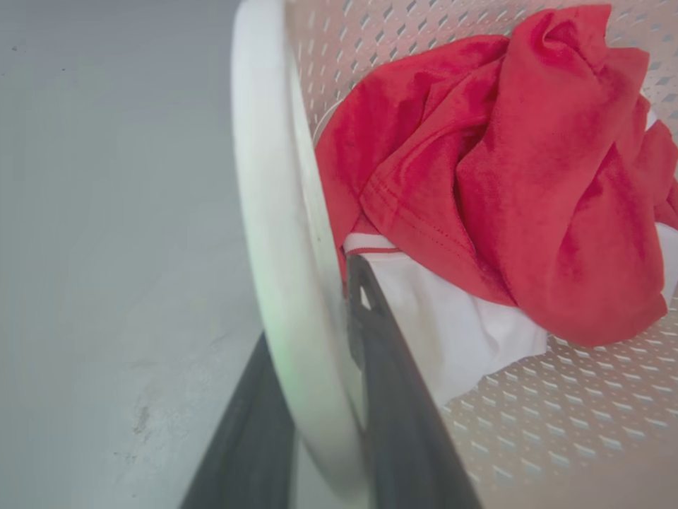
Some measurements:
Q: Can you tell if pixel (x=372, y=179) is closer to the camera than pixel (x=542, y=220)?
A) Yes
B) No
A: B
Q: Is pixel (x=128, y=179) more distant from the camera than 9 centimetres?
A) No
B) Yes
A: B
Q: distance from pixel (x=128, y=179) to pixel (x=372, y=179)?
A) 31.7 centimetres
B) 14.5 centimetres
A: B
Q: Give the depth of pixel (x=479, y=164) relative to the camera.
A) 7.7 centimetres
B) 16.4 centimetres
A: B
